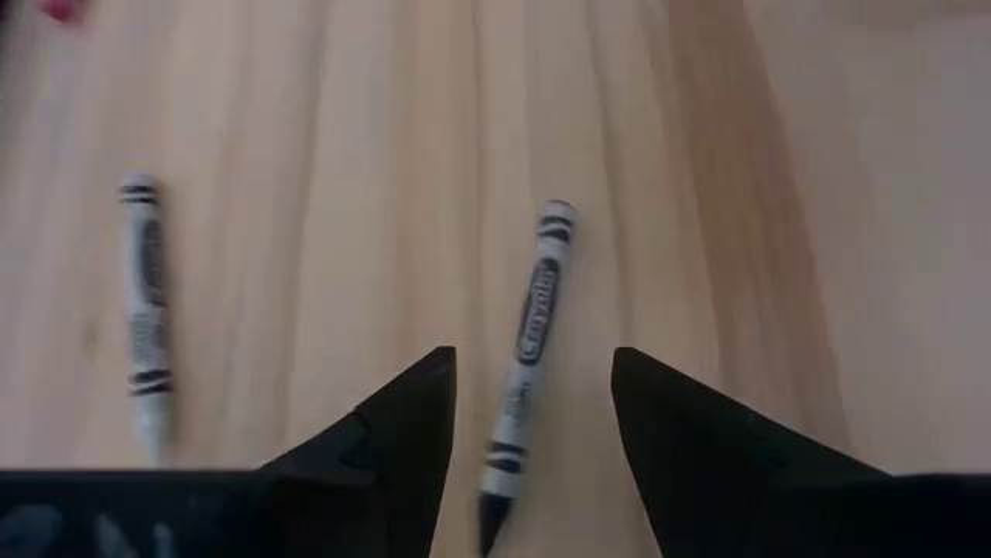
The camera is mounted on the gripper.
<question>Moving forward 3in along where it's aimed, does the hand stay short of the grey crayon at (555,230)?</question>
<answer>No</answer>
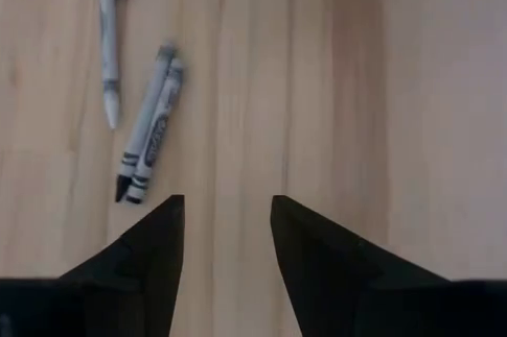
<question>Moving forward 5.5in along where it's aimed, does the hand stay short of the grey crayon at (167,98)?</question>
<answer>No</answer>
